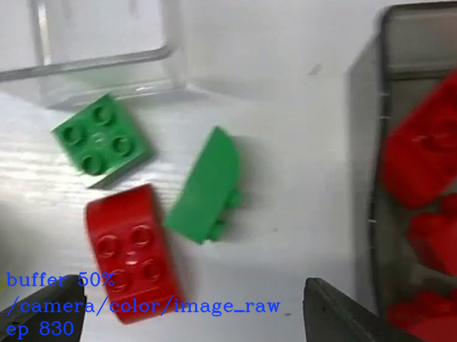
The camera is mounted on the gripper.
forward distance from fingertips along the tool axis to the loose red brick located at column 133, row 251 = 1.9 inches
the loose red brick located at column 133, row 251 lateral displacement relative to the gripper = left: 1.1 inches
